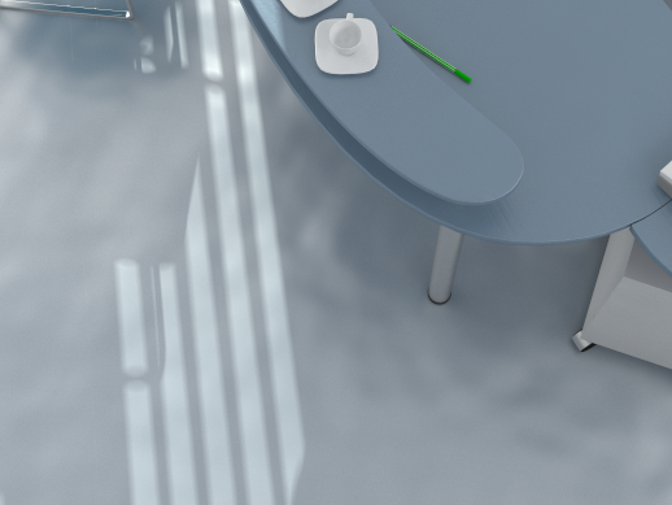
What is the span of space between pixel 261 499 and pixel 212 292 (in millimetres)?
533

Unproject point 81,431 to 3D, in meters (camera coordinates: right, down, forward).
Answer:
(-0.61, 0.43, 2.89)

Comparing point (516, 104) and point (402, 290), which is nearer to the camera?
point (516, 104)

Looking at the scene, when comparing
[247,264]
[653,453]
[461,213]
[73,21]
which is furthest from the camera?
[73,21]

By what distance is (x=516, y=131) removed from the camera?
7.49 ft

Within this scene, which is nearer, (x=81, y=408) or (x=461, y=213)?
(x=461, y=213)

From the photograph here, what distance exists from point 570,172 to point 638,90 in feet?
0.78

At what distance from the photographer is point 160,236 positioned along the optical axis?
3041 millimetres

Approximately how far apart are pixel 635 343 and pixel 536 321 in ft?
0.97

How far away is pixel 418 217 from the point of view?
304 centimetres

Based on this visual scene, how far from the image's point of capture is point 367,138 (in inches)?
84.0

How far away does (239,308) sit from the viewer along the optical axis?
297cm

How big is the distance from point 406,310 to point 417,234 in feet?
0.69

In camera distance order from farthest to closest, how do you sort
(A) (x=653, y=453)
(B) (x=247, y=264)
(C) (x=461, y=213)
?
(B) (x=247, y=264) > (A) (x=653, y=453) > (C) (x=461, y=213)

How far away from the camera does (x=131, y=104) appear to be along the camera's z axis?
10.4ft

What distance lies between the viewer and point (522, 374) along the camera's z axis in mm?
2899

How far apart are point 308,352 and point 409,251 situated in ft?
1.22

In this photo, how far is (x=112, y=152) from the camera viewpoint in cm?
312

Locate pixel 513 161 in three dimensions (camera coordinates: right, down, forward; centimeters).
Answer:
(33, -17, 211)

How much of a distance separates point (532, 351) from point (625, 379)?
25cm

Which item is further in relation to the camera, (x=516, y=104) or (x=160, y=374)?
(x=160, y=374)

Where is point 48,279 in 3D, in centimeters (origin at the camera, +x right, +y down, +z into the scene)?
(-72, 7, 301)

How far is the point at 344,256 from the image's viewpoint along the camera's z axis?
3.01m
